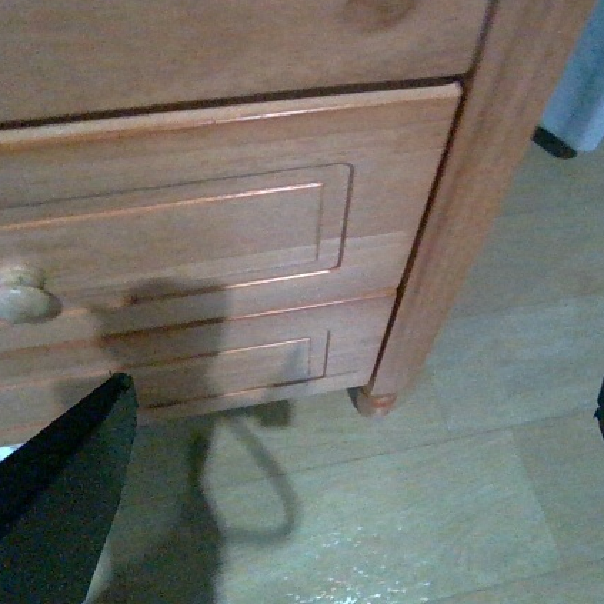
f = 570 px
L/R of the drawer at (147, 224) w.r.t. gripper ... left
depth at the drawer at (147, 224) ... 24 cm
